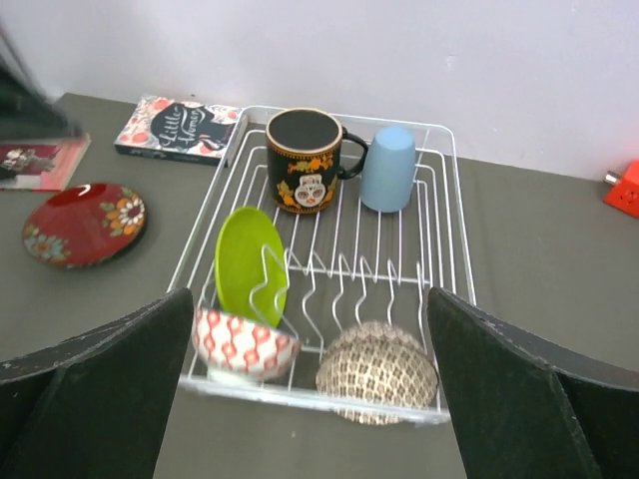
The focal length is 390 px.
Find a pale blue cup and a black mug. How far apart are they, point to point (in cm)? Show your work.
Pale blue cup: at (389, 168), depth: about 53.8 cm
Black mug: at (306, 160), depth: about 50.2 cm
Offset across the image: about 11.4 cm
Depth offset = 53.8 - 50.2 = 3.6 cm
Distance = sqrt(offset across the image^2 + depth offset^2) = sqrt(11.4^2 + 3.6^2) = 12.0 cm
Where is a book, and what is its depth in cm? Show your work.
Position in the image: (181, 127)
Edges: (126, 123), (229, 136)
Apparent size = sqrt((229 - 126)^2 + (136 - 123)^2) = 104 px
Real size: about 18.4 cm
Distance = focal length * real size / apparent size = 390 * 18.4 / 104 = 69.0 cm
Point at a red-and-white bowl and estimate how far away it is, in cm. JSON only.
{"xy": [246, 344], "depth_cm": 35.0}
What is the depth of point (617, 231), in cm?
61.4
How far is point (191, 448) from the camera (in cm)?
40.3
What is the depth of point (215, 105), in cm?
71.0
